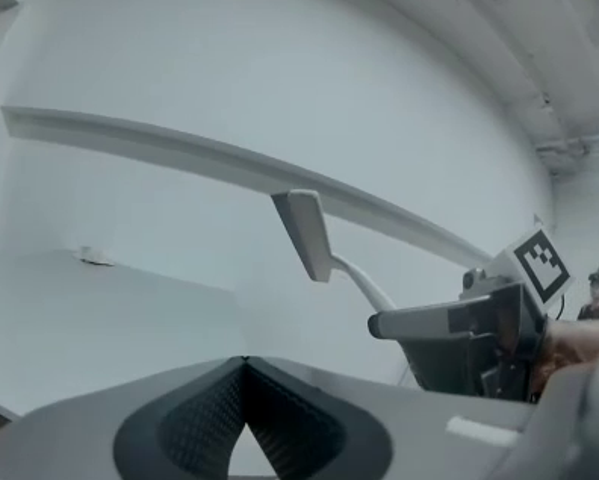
- quick q: the spot at (318, 174) under 200 cm from the cam? (Y/N)
- Y.
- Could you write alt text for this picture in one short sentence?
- A hand-held gripper with a black-and-white square marker holds a tool with a flat, wide head in a pale room.
- What's the distance to the spot at (439, 212) from the camera position? Give it in cm.
- Estimated at 156.0 cm.
- Do you think the spot at (236, 268) or the spot at (56, 312) is closer to the camera?
- I'd say the spot at (56, 312).
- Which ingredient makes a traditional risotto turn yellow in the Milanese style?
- Saffron
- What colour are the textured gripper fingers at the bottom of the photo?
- Dark grey or black
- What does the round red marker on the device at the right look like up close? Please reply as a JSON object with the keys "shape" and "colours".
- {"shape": "square, not round", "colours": "black and white, not red"}
